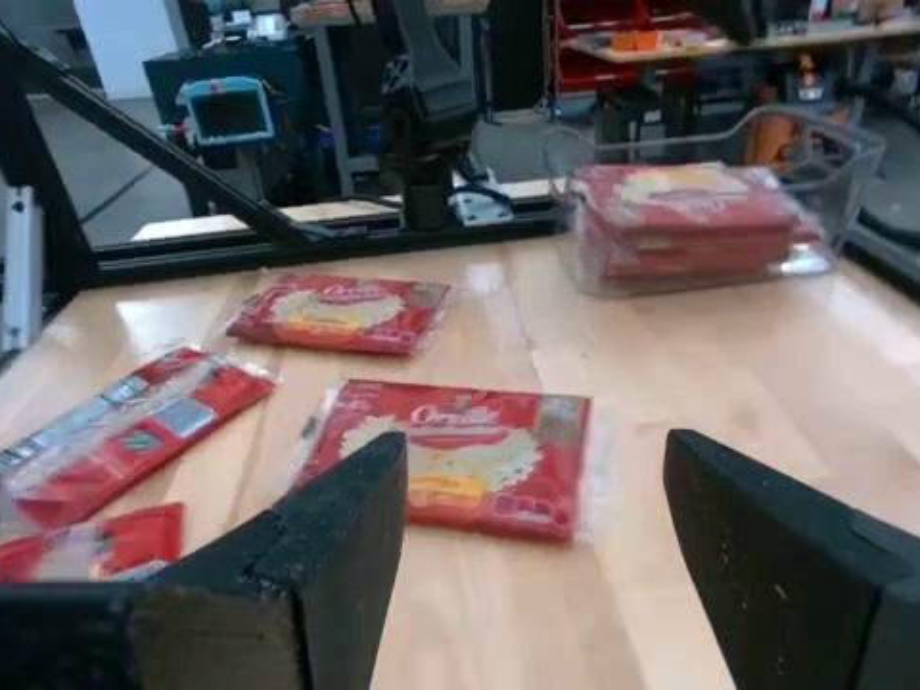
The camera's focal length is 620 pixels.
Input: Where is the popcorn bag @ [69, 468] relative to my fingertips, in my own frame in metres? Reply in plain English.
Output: Getting the fingertips onto the popcorn bag @ [69, 468] requires moving 0.250 metres left, 0.138 metres down and 0.218 metres forward.
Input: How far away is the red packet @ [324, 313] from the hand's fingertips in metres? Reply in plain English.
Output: The distance separating the red packet @ [324, 313] from the fingertips is 0.418 metres.
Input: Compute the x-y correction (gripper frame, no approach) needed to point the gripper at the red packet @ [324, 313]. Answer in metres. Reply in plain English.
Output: In the gripper's own frame, pointing the fingers straight at the red packet @ [324, 313] calls for a shift of 0.133 metres left and 0.095 metres down.
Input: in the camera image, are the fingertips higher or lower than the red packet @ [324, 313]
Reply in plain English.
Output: The fingertips are lower in the camera image.
